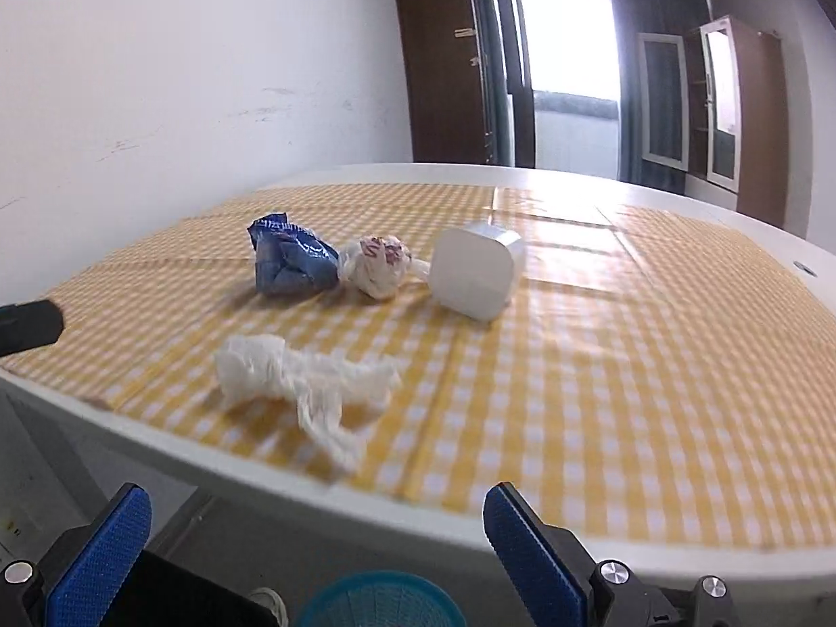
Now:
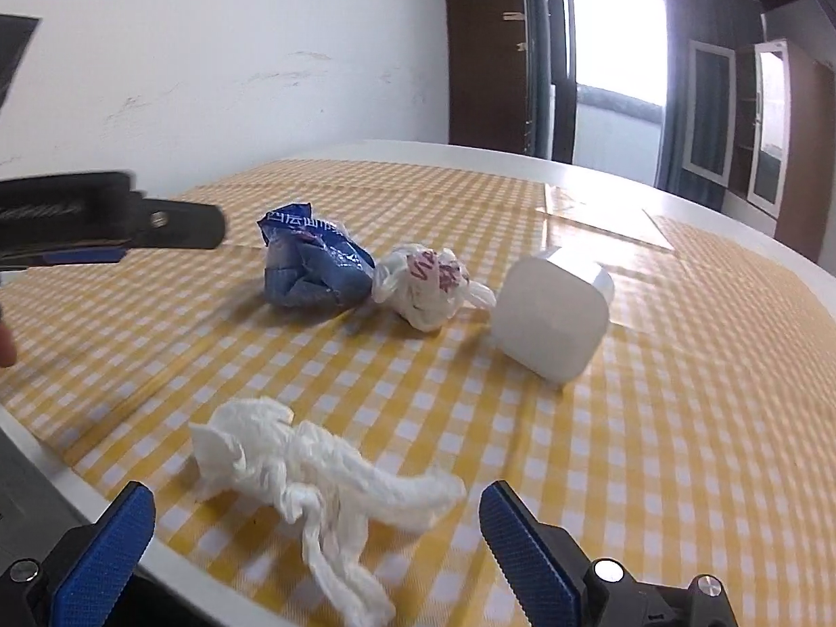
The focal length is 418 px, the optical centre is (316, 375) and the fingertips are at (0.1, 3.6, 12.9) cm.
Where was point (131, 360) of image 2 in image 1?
[155, 341]
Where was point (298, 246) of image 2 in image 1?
[279, 244]
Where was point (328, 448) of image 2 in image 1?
[310, 357]
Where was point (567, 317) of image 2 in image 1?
[484, 270]
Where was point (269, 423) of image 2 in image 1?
[269, 344]
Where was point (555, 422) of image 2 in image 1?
[484, 344]
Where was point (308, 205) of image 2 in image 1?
[284, 214]
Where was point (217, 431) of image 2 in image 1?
[234, 353]
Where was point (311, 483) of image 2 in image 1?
[301, 375]
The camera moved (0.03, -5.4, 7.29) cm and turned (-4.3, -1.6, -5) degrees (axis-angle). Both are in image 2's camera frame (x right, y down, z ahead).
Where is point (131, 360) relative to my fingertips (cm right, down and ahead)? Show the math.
In image 1: (155, 341)
Lens distortion: small
With the camera's turn undone = (155, 341) rotated by (4.3, 1.6, 5) degrees = (172, 296)
Parallax in y = 296 - 360 = -64 px
Pixels from centre = 296 - 375 = -79 px
Depth = (focal length * move down - pixels from centre * move ahead) / parallax = (418 * (-5.4) - (-79) * 7.29) / (-64) = (-2257.2 - (-575.91)) / (-64) = -1681.29 / (-64) = 26.3 cm
Right of the camera ~ -12.5 cm
Down from the camera ~ -1.0 cm
From the fingertips = (right, down, depth) - fingertips = (-12.5, -1.0, 26.3) - (0.1, 3.6, 12.9) = (-12.6, -4.6, 13.4) cm
Between the fingers? no
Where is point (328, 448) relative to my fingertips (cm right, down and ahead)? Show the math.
In image 1: (310, 357)
Lens distortion: small
With the camera's turn undone = (310, 357) rotated by (4.3, 1.6, 5) degrees = (325, 325)
Parallax in y = 325 - 448 = -123 px
Pixels from centre = 325 - 375 = -50 px
Depth = (focal length * move down - pixels from centre * move ahead) / parallax = (418 * (-5.4) - (-50) * 7.29) / (-123) = (-2257.2 - (-364.5)) / (-123) = -1892.7 / (-123) = 15.4 cm
Right of the camera = (x - centre x) * depth / focal length = (328 - 316) * 15.4 / 418 = 0.4 cm
Down from the camera = (y - centre y) * depth / focal length = (448 - 375) * 15.4 / 418 = 2.7 cm
From the fingertips = (right, down, depth) - fingertips = (0.4, 2.7, 15.4) - (0.1, 3.6, 12.9) = (0.3, -0.9, 2.5) cm
Between the fingers? no
